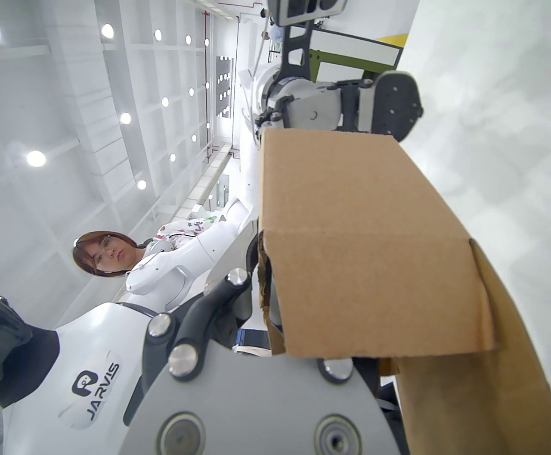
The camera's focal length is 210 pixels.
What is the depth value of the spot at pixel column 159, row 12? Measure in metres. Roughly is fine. about 4.11m
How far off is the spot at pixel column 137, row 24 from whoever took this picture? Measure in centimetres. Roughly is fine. about 376cm
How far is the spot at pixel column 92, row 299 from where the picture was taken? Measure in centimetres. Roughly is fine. about 382cm
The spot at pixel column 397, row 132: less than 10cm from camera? nope
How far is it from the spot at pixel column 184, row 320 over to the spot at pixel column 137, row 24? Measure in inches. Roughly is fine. about 234in
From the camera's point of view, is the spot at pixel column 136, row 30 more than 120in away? yep
